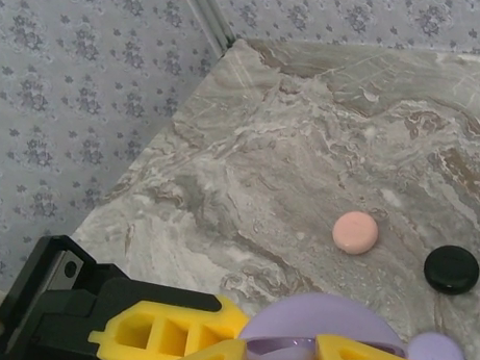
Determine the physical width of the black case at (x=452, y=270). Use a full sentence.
A grasp on the black case at (x=452, y=270) requires a jaw opening of about 4.9 centimeters.
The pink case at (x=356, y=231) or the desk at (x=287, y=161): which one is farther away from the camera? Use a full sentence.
In terms of distance to the camera, between the pink case at (x=356, y=231) and the desk at (x=287, y=161) the larger belongs to the desk.
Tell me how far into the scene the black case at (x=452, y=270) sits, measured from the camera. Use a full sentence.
The estimated depth of the black case at (x=452, y=270) from the camera is 38.0 centimeters.
